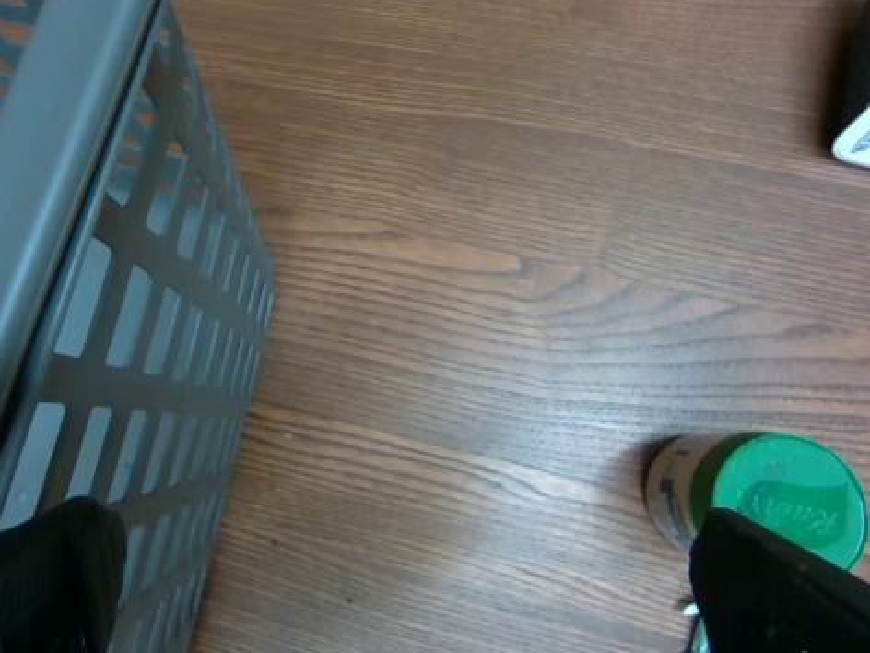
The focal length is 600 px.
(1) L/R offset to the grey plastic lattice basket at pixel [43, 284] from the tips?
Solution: left by 5.0 cm
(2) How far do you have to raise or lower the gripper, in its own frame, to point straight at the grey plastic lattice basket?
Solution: up by 4.0 cm
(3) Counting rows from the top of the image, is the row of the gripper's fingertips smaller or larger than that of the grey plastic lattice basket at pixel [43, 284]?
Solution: larger
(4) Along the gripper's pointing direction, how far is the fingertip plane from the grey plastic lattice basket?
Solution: around 0.8 cm
